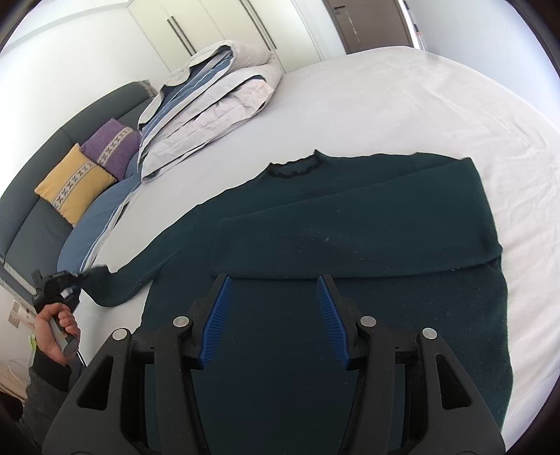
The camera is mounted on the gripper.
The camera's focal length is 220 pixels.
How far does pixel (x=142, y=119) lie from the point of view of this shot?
About 32.6 inches
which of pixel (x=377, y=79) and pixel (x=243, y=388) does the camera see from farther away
Pixel (x=377, y=79)
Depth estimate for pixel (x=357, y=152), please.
About 12.9 inches
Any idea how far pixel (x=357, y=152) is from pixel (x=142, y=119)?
About 41.4 inches
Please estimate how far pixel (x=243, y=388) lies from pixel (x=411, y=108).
About 21.7 inches
